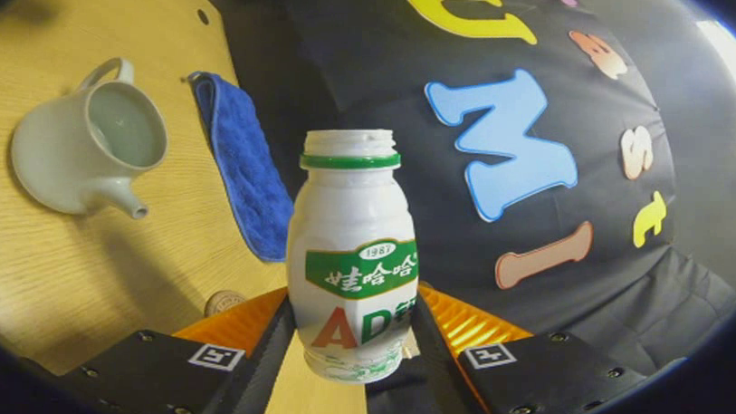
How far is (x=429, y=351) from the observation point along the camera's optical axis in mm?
99

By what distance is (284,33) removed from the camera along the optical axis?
16.36 inches

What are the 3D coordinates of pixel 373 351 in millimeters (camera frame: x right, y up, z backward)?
(5, -82, -119)

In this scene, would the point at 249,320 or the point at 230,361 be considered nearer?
the point at 230,361

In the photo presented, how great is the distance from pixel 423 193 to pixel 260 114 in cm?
35.5

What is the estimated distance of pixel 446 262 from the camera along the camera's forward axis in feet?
1.836

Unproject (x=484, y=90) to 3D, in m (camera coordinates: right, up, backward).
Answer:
(0.246, 0.263, -0.466)

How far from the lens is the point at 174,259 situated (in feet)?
0.616

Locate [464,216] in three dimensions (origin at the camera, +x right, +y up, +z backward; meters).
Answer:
(0.199, -0.021, -0.534)

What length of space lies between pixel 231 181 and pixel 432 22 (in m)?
0.514

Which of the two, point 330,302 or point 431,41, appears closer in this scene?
point 330,302

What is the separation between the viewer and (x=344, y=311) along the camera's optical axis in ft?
0.350

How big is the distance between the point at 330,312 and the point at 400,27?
1.836ft

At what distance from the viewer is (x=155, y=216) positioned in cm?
17.6

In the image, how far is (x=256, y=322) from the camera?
101 millimetres

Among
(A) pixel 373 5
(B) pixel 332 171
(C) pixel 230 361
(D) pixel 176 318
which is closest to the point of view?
(C) pixel 230 361

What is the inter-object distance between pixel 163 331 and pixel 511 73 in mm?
703

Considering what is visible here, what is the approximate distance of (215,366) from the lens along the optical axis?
58 millimetres

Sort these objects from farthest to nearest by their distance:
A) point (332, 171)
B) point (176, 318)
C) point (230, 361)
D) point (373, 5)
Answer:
point (373, 5) > point (176, 318) > point (332, 171) > point (230, 361)

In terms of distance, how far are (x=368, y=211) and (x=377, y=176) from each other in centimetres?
1.6

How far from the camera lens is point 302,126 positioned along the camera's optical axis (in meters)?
0.476

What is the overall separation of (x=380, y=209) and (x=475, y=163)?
46.6cm

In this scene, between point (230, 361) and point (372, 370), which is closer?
point (230, 361)
